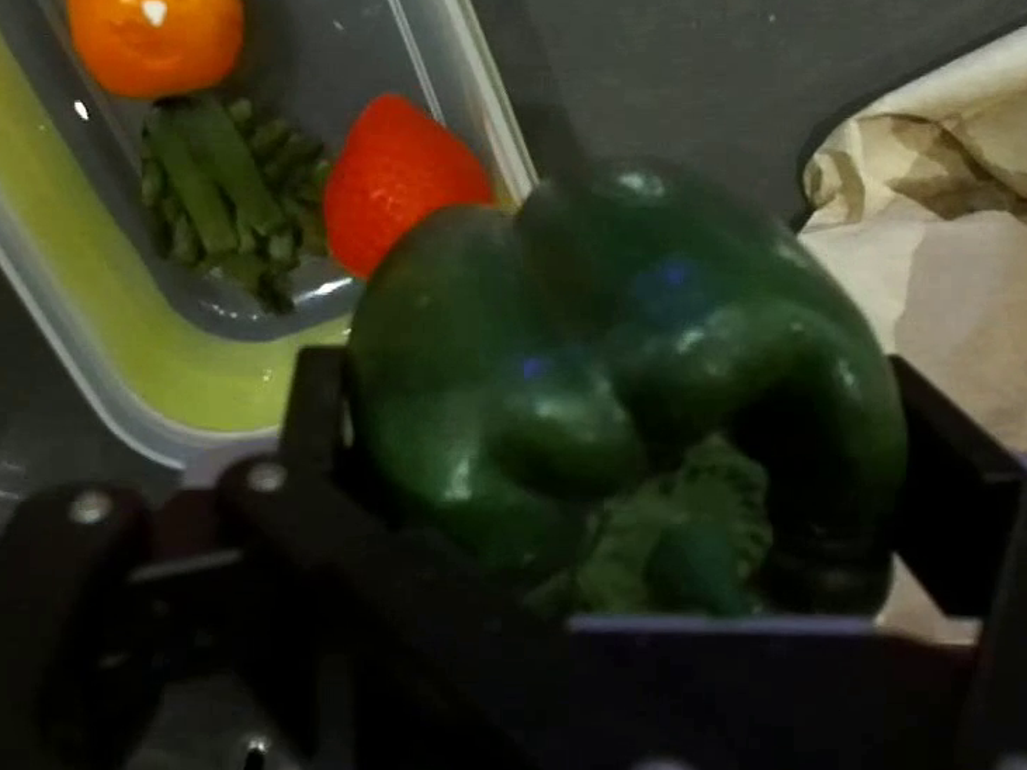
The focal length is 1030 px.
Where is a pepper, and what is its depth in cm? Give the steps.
Location: (602, 328)
Endpoints: (350, 355), (898, 401)
Size in the image = sqrt((898 - 350)^2 + (401 - 355)^2) = 550 px
Actual size: about 7.1 cm
Depth = focal length * actual size / size in the image = 1030 * 7.1 / 550 = 13.3 cm
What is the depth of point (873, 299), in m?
0.243
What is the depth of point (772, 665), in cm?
9.2
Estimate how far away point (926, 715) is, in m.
0.085
